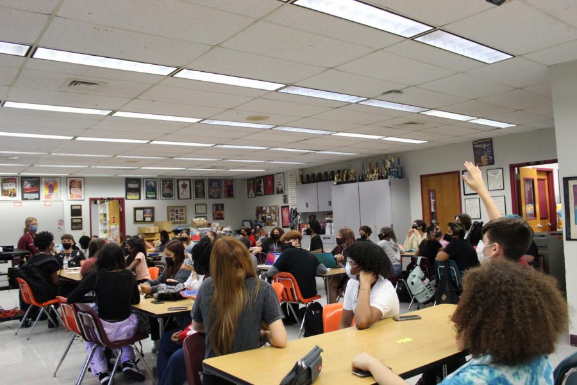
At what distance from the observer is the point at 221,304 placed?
2564 millimetres

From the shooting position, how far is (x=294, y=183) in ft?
47.0

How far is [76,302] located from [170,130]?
3572mm

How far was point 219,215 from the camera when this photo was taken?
52.9ft

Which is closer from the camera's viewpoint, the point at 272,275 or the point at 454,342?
the point at 454,342

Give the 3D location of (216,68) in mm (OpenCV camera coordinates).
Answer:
(-690, -1188, 4449)

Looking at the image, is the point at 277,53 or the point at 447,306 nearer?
the point at 447,306

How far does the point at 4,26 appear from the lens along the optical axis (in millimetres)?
3314

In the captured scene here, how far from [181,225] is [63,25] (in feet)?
40.3

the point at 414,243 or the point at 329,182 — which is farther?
the point at 329,182

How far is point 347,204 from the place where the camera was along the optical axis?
39.0 feet

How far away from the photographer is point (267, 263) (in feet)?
25.7

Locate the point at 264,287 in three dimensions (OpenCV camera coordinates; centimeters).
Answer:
(-14, 54, 265)

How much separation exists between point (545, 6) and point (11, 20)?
3.82 m

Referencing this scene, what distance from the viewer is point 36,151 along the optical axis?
8.75 m

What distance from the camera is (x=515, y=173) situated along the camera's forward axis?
9.15 m

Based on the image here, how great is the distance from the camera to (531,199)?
952 centimetres

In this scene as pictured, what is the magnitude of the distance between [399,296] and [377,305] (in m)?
4.89

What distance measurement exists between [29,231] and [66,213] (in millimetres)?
2427

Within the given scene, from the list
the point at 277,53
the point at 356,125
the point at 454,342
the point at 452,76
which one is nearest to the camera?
the point at 454,342

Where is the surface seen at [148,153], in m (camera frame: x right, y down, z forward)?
(-2.92, -0.81, 9.69)

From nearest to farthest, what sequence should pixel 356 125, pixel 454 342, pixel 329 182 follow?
pixel 454 342, pixel 356 125, pixel 329 182

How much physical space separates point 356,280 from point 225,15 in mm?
2094
